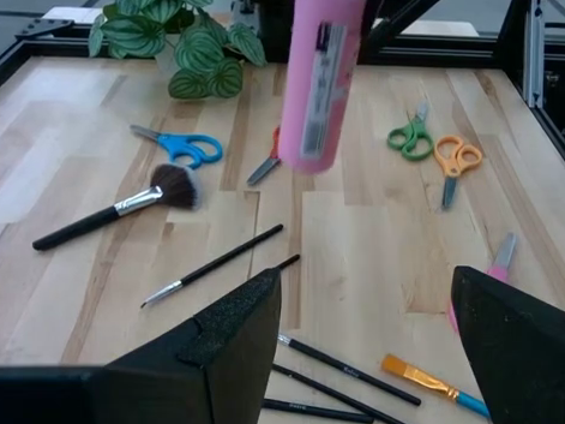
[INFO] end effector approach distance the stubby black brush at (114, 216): 25.0 cm
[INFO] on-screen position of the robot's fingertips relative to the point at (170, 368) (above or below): Above
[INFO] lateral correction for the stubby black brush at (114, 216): Left
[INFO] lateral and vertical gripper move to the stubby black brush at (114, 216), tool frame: 22.1 cm to the left and 7.3 cm down
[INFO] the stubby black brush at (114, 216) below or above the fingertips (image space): Above
